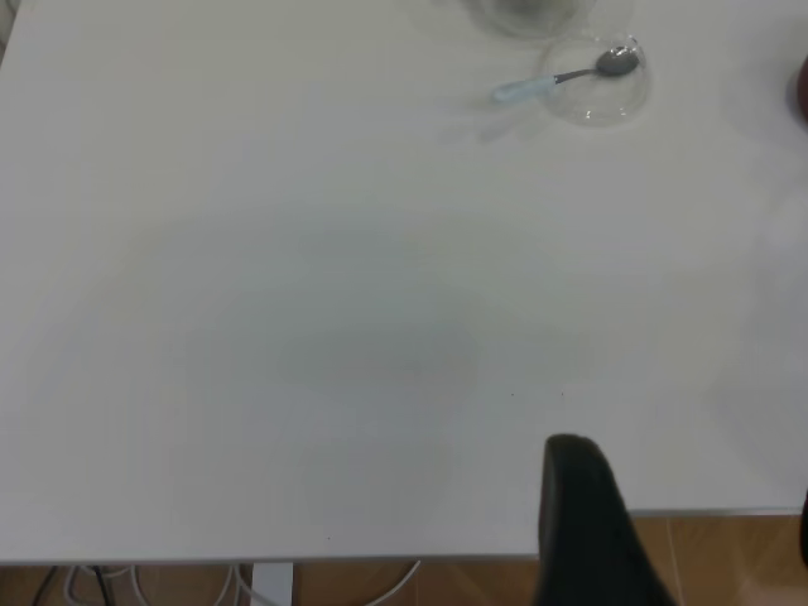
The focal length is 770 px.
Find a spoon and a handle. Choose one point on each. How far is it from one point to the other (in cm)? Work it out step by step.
Spoon: at (619, 62), depth ≈ 60.5 cm
Handle: at (518, 91), depth ≈ 59.7 cm
Difference in the image plane ≈ 8.3 cm
Depth difference = 60.5 - 59.7 = 0.8 cm
Total distance = sqrt(difference in the image plane^2 + depth difference^2) = sqrt(8.3^2 + 0.8^2) = 8.3 cm
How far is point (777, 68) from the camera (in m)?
0.609
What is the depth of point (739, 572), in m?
1.405
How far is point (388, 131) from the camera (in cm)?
58.1
